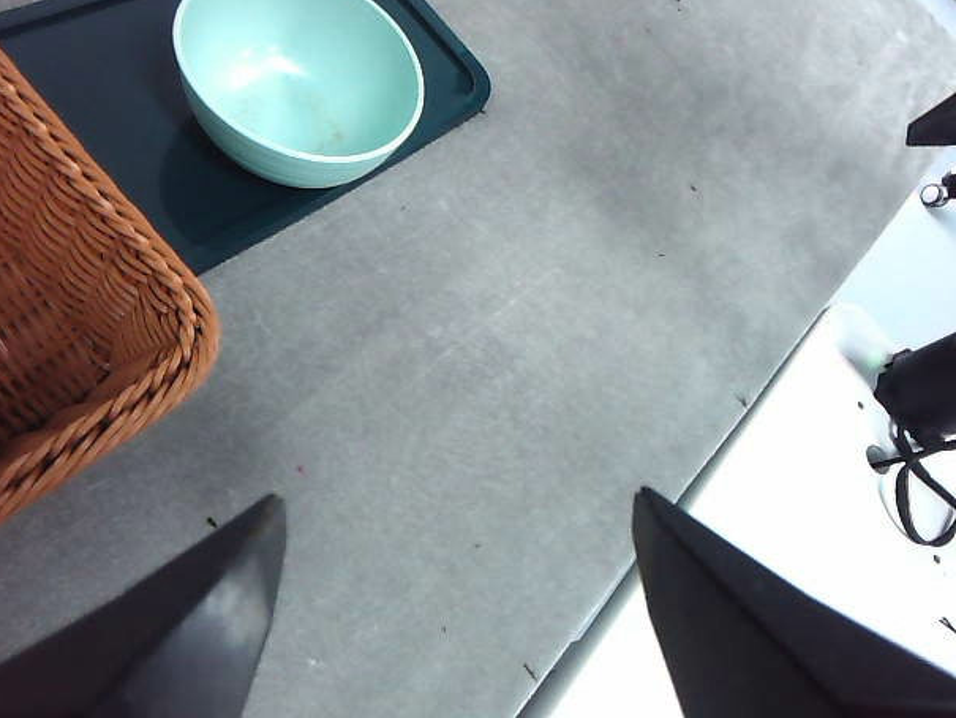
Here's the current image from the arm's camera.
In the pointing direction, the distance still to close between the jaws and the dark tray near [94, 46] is 295 millimetres.
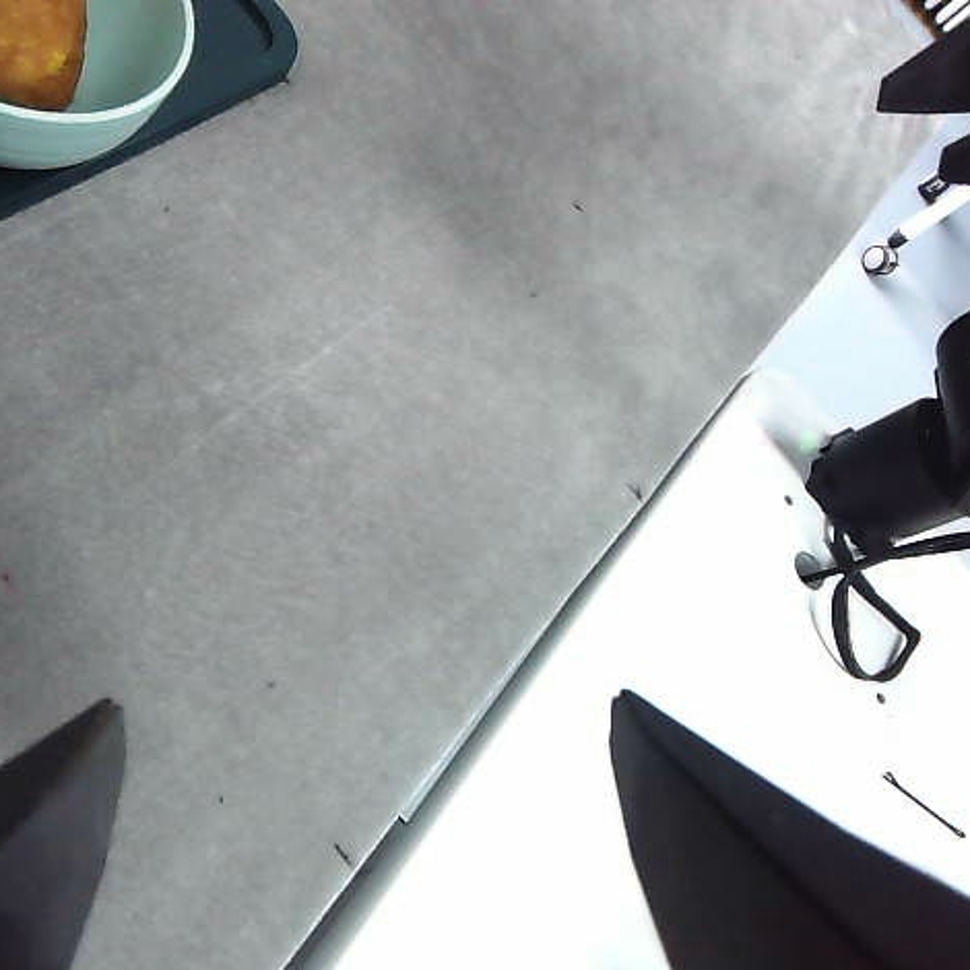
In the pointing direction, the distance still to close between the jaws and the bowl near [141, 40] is 281 millimetres.
